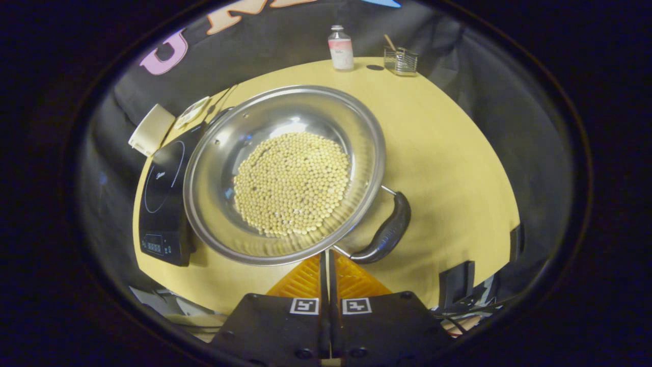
spatial distance point (412, 270) to the counter at pixel (448, 163):
201 mm
the counter at pixel (448, 163) vs point (246, 134) nearer camera:
The counter at pixel (448, 163)
further back: point (412, 270) or point (446, 112):
Point (446, 112)
camera-to-point (343, 83) distance:
344 mm
estimated depth of point (412, 150):
238 mm
depth order point (380, 143) vs point (296, 146) - farther:
Point (296, 146)
measured distance point (246, 134) to point (380, 143):
229 mm
